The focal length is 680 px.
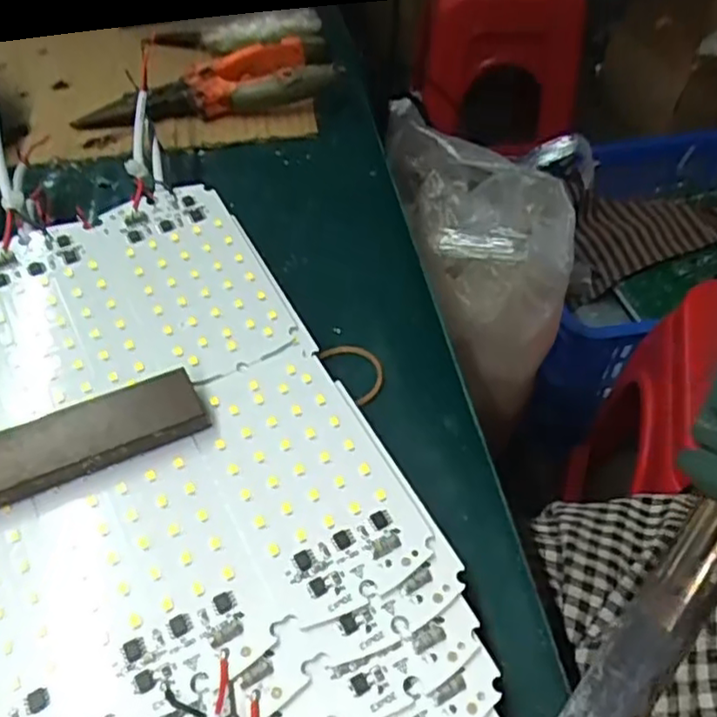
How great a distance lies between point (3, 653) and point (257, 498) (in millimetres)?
77

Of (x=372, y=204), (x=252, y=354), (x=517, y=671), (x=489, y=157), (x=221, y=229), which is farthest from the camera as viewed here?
(x=489, y=157)

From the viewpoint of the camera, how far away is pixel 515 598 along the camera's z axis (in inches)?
8.51

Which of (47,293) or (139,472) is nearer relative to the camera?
(139,472)

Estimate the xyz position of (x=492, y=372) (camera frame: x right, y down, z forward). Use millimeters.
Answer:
(111, 12, 566)

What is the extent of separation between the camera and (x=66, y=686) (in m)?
0.174

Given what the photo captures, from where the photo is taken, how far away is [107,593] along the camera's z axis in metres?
0.190

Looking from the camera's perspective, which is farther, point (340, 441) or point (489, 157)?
point (489, 157)

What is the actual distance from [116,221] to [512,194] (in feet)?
1.418

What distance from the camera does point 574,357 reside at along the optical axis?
0.894m

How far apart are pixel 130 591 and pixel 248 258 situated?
0.416 ft

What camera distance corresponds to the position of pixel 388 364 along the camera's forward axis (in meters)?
0.279

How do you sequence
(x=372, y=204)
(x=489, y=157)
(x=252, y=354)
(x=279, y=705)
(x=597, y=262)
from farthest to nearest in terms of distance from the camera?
(x=597, y=262)
(x=489, y=157)
(x=372, y=204)
(x=252, y=354)
(x=279, y=705)

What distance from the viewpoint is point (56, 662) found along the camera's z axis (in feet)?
0.582

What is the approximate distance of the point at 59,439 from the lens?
203mm

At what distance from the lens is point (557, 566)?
12.89 inches

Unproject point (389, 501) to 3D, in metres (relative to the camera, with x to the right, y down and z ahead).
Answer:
(0.009, 0.044, 0.207)

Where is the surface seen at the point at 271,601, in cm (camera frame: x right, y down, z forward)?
(-2.4, 6.7, 18.8)

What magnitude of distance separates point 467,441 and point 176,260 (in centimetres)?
13.0

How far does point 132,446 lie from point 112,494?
1.6 cm

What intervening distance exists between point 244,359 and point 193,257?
0.166 feet

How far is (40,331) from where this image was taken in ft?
0.778
